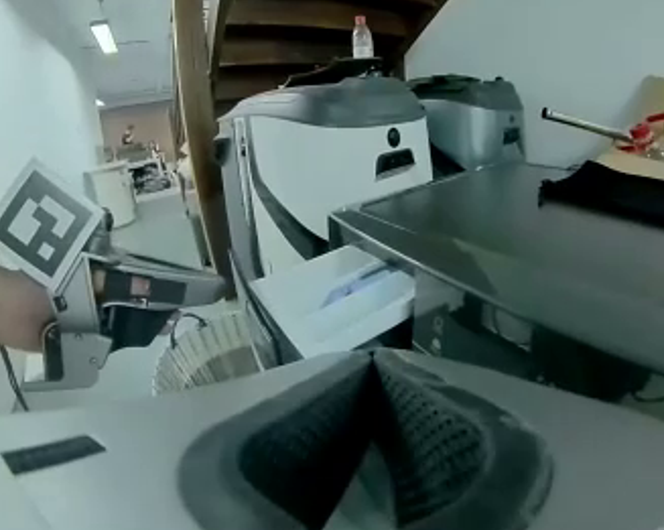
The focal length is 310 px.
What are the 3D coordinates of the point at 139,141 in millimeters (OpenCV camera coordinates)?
(-4094, -2369, 5641)

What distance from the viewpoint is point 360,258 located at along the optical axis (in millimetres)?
401

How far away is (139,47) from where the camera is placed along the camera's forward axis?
11.723 feet

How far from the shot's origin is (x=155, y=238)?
335.3 centimetres

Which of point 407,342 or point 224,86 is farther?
point 224,86

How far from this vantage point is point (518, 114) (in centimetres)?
105.8

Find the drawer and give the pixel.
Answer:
[332,287]

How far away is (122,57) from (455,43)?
5.20 m

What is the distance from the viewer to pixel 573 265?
0.760 ft

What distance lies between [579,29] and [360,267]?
60.14 inches

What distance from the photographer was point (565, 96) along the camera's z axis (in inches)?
40.93

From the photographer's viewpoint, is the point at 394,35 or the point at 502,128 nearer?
the point at 502,128

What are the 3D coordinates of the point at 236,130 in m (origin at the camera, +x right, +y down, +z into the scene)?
(-0.292, -0.383, 0.842)

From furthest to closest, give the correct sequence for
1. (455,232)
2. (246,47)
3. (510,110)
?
1. (246,47)
2. (510,110)
3. (455,232)

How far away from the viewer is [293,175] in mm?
726

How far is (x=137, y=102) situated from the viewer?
17.376 ft

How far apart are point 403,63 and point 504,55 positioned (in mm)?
736

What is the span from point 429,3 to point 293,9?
30.51 inches
